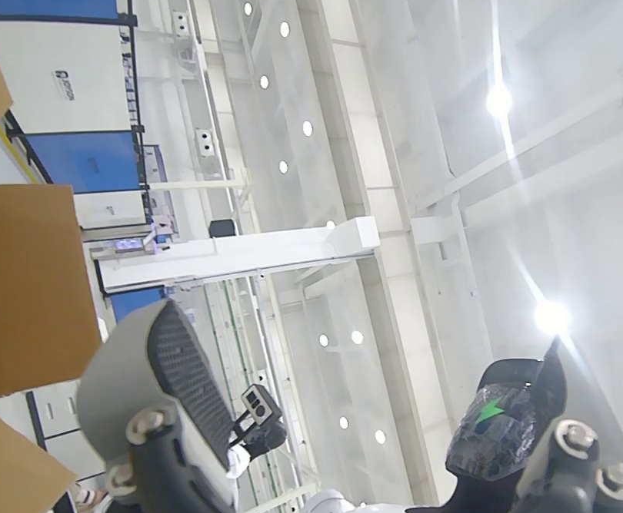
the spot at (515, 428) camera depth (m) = 0.4
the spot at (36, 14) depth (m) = 2.6
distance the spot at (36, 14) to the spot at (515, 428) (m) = 3.4
